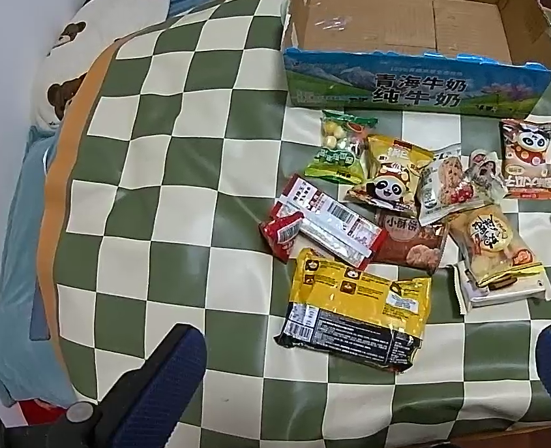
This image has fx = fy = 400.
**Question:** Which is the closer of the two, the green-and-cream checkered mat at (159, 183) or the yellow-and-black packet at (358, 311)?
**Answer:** the yellow-and-black packet

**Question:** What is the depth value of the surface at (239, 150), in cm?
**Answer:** approx. 41.4 cm

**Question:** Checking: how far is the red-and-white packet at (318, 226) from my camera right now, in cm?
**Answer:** approx. 37.1 cm

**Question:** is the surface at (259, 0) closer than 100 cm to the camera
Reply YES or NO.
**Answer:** YES

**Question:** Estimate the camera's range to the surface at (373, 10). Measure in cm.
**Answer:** approx. 45.4 cm

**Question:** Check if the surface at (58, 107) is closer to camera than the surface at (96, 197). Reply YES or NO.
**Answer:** NO

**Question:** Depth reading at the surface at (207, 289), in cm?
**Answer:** approx. 37.9 cm

